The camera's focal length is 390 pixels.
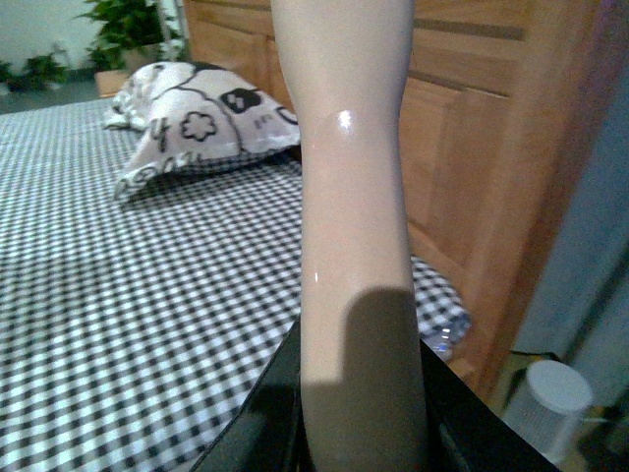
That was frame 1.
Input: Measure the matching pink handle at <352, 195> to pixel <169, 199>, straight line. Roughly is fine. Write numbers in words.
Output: seventy-five centimetres
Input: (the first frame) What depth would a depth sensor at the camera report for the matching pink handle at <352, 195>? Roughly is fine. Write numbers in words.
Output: eight centimetres
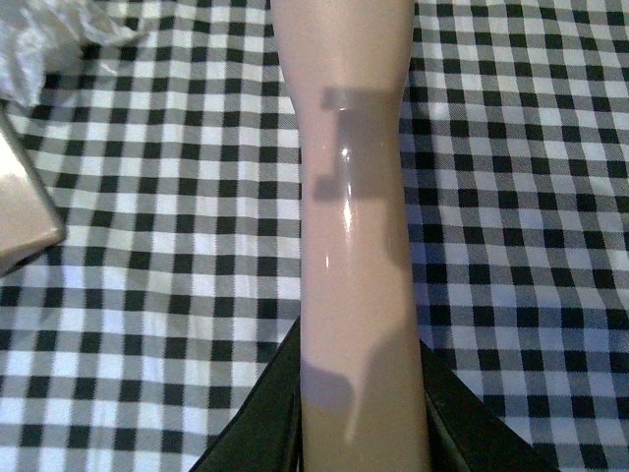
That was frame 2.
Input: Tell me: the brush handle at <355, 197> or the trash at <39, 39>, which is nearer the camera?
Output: the brush handle
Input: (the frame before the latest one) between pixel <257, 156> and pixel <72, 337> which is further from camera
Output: pixel <257, 156>
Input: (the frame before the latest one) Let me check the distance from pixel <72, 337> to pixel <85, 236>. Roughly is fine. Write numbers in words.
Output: twenty-five centimetres
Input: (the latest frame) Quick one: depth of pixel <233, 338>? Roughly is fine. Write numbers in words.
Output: eighteen centimetres
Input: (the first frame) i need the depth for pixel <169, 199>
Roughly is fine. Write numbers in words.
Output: seventy-seven centimetres
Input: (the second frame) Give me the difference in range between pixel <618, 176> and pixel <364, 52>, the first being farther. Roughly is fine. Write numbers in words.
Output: twelve centimetres
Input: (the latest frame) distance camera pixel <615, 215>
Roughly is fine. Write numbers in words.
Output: twenty centimetres
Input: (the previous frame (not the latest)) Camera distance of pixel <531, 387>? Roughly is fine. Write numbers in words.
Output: one hundred two centimetres
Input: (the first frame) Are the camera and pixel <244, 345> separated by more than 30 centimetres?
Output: yes
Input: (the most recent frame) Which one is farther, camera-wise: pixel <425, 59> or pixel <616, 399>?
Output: pixel <425, 59>
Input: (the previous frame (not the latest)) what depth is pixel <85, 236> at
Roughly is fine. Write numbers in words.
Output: sixty-seven centimetres
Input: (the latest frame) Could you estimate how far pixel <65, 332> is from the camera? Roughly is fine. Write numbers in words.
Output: eighteen centimetres
